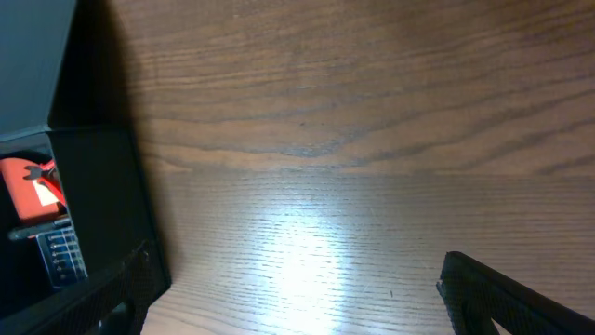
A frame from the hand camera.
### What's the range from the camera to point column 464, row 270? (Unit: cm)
8.3 cm

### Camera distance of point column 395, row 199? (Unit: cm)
24.3 cm

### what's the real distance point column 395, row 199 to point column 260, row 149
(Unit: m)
0.122 m

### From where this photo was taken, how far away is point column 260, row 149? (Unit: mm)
270 mm

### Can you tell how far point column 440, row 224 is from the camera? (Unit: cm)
23.6 cm

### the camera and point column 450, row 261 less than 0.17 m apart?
Yes

